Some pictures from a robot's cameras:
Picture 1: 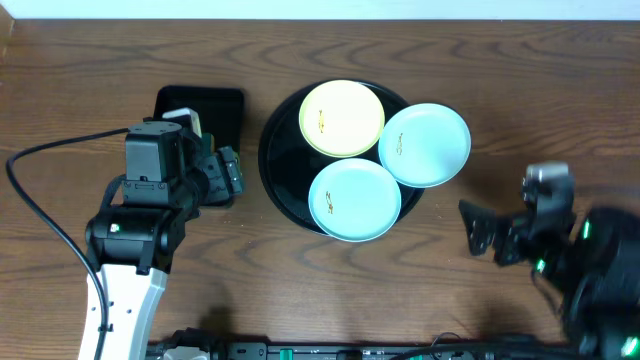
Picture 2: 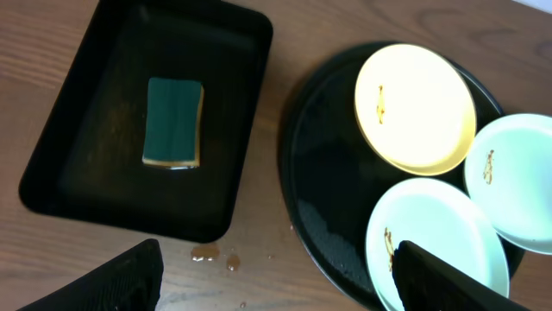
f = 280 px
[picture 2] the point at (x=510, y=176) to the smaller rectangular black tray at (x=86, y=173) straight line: 538 millimeters
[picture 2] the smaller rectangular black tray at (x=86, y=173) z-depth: 288 millimeters
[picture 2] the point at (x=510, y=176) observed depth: 392 millimeters
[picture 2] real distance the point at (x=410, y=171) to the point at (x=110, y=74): 379 millimeters
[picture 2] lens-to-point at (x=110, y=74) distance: 317 millimeters
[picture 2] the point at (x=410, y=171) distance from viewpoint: 356 millimeters
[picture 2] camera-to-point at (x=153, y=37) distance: 338 millimeters
